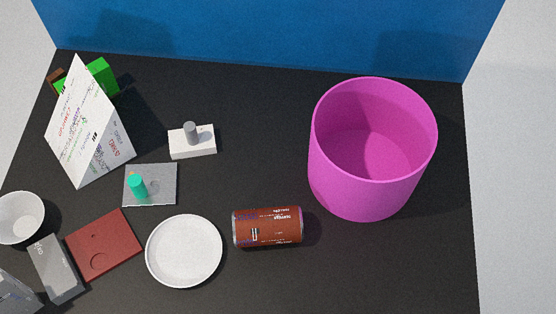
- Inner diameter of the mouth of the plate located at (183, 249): 13 cm
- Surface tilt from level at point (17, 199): 59 deg
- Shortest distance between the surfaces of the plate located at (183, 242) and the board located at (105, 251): 1 cm
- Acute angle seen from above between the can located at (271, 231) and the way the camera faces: 84 deg
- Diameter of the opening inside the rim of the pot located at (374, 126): 20 cm
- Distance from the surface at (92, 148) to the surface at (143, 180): 11 cm
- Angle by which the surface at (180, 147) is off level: 0 deg
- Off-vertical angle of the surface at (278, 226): 66 deg
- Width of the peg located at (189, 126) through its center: 2 cm
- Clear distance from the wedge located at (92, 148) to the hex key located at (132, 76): 2 cm
